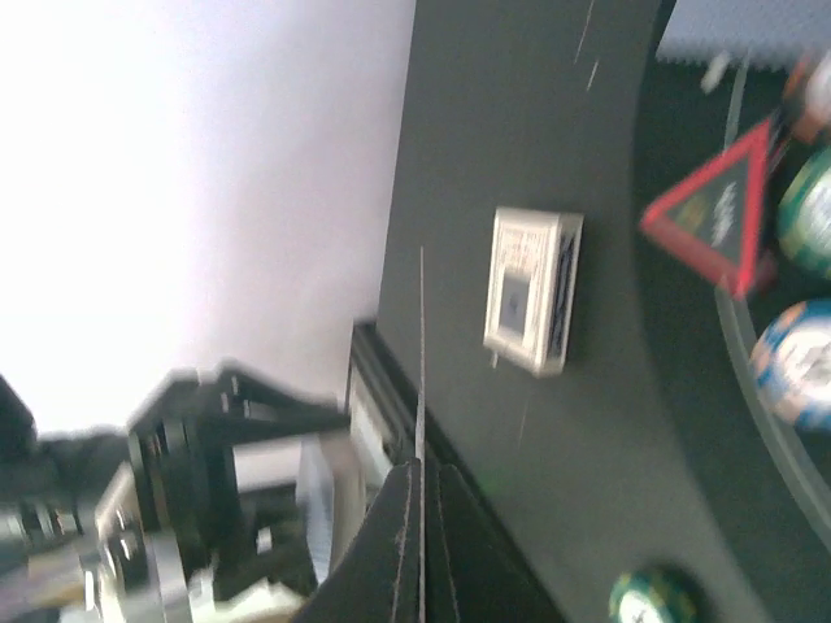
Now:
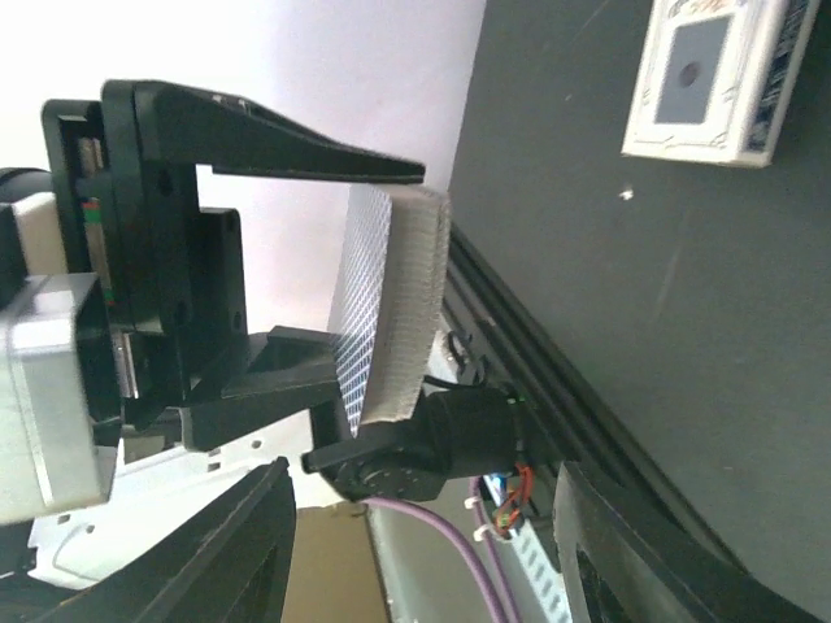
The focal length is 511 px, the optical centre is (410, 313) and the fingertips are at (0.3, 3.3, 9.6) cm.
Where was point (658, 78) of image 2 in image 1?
[498, 297]
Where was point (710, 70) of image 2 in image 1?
[524, 305]
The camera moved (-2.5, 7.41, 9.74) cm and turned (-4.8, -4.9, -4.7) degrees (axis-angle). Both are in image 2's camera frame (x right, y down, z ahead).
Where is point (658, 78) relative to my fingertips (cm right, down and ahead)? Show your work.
In image 1: (498, 297)
Lens distortion: small
With the camera's turn undone = (498, 297) rotated by (4.8, 4.9, 4.7) degrees = (547, 263)
Disparity in y = 263 - 78 = 185 px
Pixels from centre = 263 - 313 = -50 px
Depth = (focal length * move down - pixels from centre * move ahead) / disparity = (511 * 7.41 - (-50) * 9.74) / 185 = (3786.51 - (-487)) / 185 = 4273.51 / 185 = 23.1 cm
Right of the camera ~ 11.4 cm
Down from the camera ~ -10.8 cm
From the fingertips = (right, down, depth) - fingertips = (11.4, -10.8, 23.1) - (0.3, 3.3, 9.6) = (11.1, -14.1, 13.5) cm
Between the fingers? no
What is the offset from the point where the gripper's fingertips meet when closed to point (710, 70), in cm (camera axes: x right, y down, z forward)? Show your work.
In image 1: (524, 305)
Lens distortion: small
With the camera's turn undone = (524, 305) rotated by (4.8, 4.9, 4.7) degrees = (574, 273)
Disparity in y = 273 - 70 = 203 px
Pixels from centre = 273 - 313 = -40 px
Depth = (focal length * move down - pixels from centre * move ahead) / disparity = (511 * 7.41 - (-40) * 9.74) / 203 = (3786.51 - (-389.6)) / 203 = 4176.11 / 203 = 20.6 cm
Right of the camera ~ 12.3 cm
Down from the camera ~ -9.9 cm
From the fingertips = (right, down, depth) - fingertips = (12.3, -9.9, 20.6) - (0.3, 3.3, 9.6) = (12.0, -13.2, 11.0) cm
Between the fingers? no
